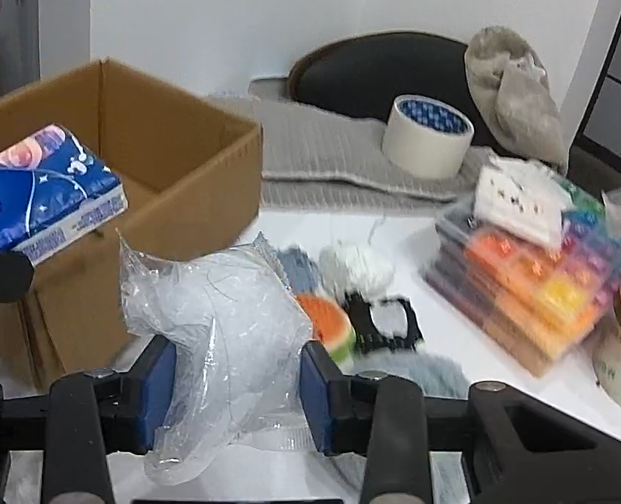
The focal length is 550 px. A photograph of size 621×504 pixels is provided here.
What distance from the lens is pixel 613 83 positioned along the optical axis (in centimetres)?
224.0

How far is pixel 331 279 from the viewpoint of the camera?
0.38m

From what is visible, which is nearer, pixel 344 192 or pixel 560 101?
pixel 344 192

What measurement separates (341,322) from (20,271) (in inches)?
8.15

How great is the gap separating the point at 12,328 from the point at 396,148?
15.59 inches

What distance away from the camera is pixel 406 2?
3.243 ft

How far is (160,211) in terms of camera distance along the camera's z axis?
0.27 metres

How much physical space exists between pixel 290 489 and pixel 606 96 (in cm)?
263.6

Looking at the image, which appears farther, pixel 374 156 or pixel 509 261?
pixel 374 156

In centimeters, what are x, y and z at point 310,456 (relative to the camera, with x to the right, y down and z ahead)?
(0.2, 11.4, 29.0)

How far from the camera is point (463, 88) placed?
875 mm

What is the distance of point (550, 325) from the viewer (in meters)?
0.35

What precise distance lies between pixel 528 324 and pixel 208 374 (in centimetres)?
28.9

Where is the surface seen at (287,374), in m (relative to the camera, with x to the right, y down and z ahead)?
(-0.005, 0.030, 0.130)

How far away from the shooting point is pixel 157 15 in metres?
0.75

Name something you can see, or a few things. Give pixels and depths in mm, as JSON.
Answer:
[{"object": "white table", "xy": [334, 218], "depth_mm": 460}]

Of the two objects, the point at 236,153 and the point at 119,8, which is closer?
the point at 236,153

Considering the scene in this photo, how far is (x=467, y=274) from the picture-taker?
0.39 m
